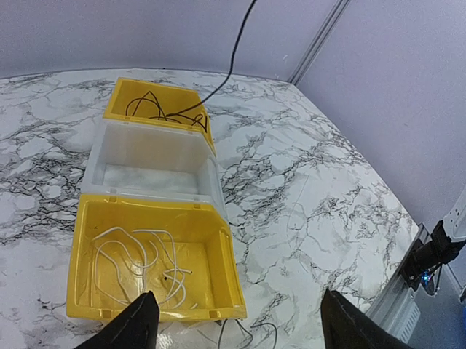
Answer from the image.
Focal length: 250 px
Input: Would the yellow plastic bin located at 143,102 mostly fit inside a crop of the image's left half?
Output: yes
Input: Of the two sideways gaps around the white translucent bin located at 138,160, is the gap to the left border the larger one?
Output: no
